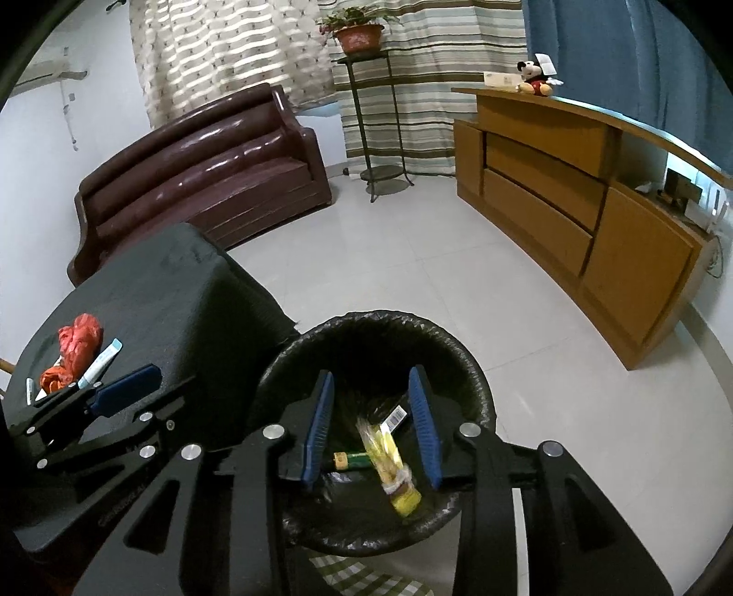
Measured from the camera, is the green-and-yellow tube @ x=352, y=458 farther than the metal plant stand @ x=376, y=119? Answer yes or no.
no
Measured from the camera, is the spot at pixel x=464, y=84 farther than the dark cloth-covered table @ x=151, y=293? Answer yes or no.
yes
Measured from the camera, is the black bag @ x=380, y=321 farther than the wooden cabinet @ x=572, y=206? Answer yes or no.
no
Measured from the camera, is the brown leather sofa @ x=206, y=174 farther than the spot at pixel x=528, y=279? Answer yes or no.
yes
Measured from the camera, is the spot at pixel x=567, y=327 farther than the spot at pixel x=166, y=312? Answer yes or no.
yes
